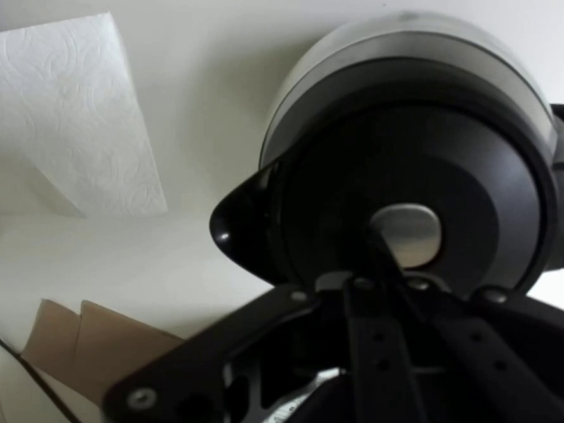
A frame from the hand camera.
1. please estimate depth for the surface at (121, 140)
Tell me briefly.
Somewhere near 425mm.
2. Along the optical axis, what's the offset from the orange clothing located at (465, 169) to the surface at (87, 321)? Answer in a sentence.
I don't see the orange clothing anywhere in the frame.
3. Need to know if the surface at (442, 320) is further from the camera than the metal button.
No.
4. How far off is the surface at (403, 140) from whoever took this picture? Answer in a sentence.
I'd estimate 160mm.
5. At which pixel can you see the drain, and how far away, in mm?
No drain in view, so I can't say.
